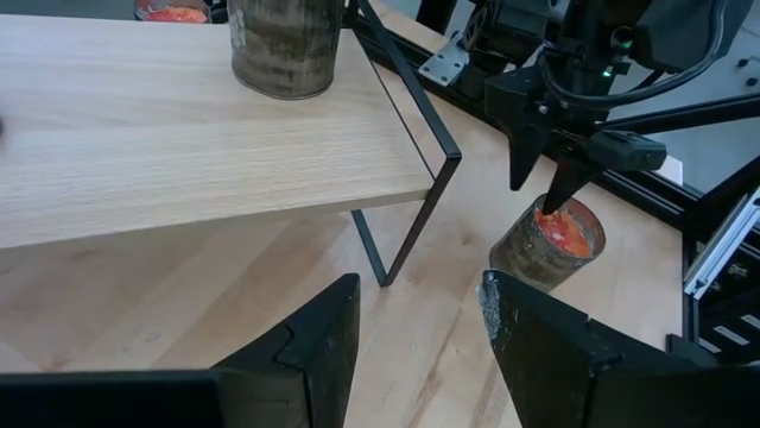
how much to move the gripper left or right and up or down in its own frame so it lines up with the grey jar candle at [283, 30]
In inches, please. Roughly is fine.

It's 3 in left and 3 in up in the gripper's frame.

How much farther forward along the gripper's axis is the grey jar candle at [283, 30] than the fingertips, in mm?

About 170 mm along the axis.

